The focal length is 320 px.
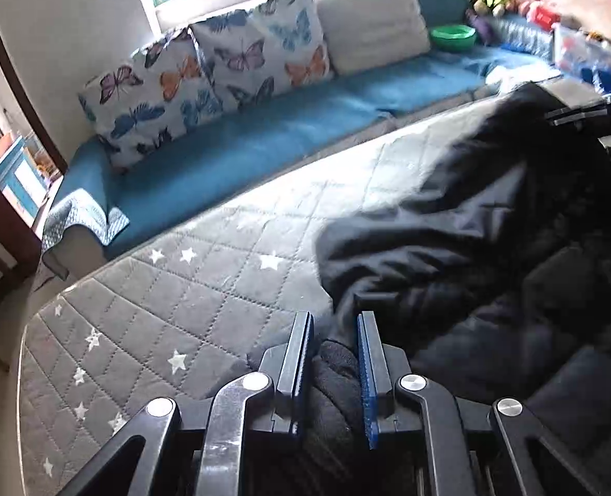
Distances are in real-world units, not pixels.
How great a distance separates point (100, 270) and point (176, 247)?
6.42 inches

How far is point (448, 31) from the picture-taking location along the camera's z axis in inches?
56.21

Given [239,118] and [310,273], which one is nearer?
[310,273]

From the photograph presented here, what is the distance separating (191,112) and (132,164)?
14.89 inches

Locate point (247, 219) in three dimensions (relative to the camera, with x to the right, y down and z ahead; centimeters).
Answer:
(-7.3, -3.5, 39.8)

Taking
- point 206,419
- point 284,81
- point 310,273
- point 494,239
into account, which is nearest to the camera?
point 206,419

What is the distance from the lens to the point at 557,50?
103.9 centimetres

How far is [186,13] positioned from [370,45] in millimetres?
1210

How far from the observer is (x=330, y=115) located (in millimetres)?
1180

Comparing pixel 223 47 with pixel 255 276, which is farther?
pixel 223 47

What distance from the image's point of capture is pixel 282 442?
2.53 inches

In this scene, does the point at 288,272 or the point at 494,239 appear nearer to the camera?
the point at 494,239

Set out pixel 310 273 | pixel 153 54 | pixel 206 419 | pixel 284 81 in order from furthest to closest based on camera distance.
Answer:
pixel 284 81 → pixel 153 54 → pixel 310 273 → pixel 206 419

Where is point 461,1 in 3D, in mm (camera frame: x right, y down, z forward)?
(968, -1606, 1426)

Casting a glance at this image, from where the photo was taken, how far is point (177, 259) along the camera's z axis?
40.2cm

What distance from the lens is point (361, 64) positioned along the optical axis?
56.72 inches

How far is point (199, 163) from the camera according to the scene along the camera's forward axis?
118.7cm

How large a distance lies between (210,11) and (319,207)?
2.018 metres

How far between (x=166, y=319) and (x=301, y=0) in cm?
152.3

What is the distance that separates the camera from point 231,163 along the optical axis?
1.124 m

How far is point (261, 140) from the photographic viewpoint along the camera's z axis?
1.171 m

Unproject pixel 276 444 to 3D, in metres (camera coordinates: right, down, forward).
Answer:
(-0.008, 0.046, 0.064)

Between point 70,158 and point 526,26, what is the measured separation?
8.940ft
